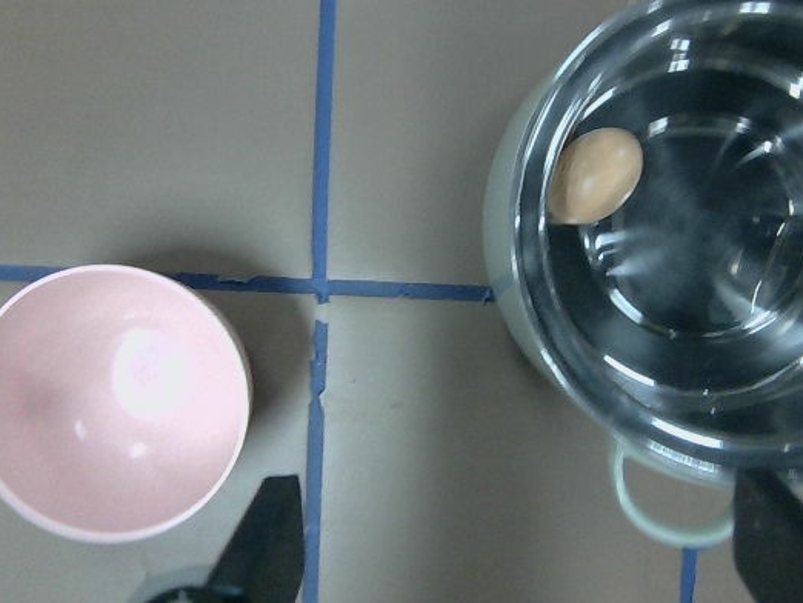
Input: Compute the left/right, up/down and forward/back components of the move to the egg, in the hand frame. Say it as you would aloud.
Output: right six centimetres; up seven centimetres; forward twenty-three centimetres
